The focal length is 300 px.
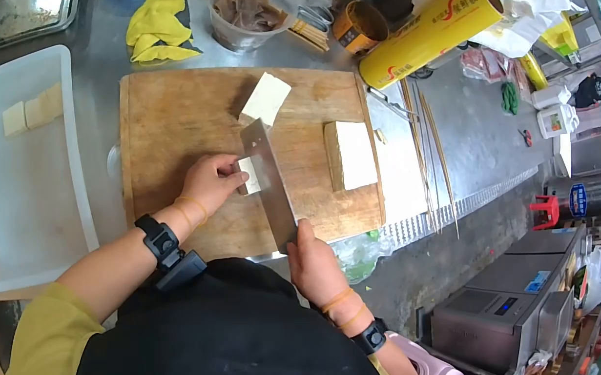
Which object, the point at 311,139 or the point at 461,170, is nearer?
the point at 311,139

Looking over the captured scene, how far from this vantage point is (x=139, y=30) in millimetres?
428

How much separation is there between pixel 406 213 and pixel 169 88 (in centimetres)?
161.8

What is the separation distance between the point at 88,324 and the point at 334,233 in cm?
43.6

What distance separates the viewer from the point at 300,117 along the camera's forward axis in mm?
547

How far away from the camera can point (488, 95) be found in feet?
3.162

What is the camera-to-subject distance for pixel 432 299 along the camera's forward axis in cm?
179.9

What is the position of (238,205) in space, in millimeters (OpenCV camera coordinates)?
(-102, 30, 490)

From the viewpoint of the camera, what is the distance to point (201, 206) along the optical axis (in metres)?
0.359

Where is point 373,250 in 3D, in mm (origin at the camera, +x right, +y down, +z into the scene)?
(284, 241, 1111)

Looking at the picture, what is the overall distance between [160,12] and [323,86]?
0.362 meters

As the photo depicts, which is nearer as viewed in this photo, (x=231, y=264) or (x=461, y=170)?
(x=231, y=264)

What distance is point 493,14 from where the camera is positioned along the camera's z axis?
0.344 m

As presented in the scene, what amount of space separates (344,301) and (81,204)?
0.368 meters

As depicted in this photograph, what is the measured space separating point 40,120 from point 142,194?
246 millimetres

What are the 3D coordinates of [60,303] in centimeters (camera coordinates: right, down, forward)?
(-21.4, 11.2, 19.2)

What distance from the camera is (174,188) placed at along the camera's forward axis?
0.453 m

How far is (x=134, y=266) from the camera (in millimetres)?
282

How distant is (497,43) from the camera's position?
53.0cm

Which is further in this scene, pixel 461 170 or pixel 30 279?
pixel 461 170

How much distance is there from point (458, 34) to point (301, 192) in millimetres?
413
